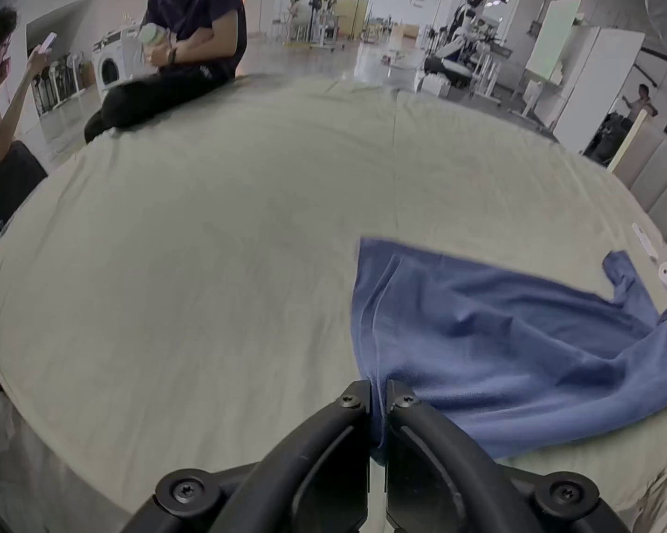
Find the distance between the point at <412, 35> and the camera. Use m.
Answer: 4.340 metres
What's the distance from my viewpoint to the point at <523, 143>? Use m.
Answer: 0.631 metres
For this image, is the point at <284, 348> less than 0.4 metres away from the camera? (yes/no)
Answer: Yes
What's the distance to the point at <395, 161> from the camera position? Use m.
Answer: 0.437 metres
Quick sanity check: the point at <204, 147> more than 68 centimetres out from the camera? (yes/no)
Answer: No
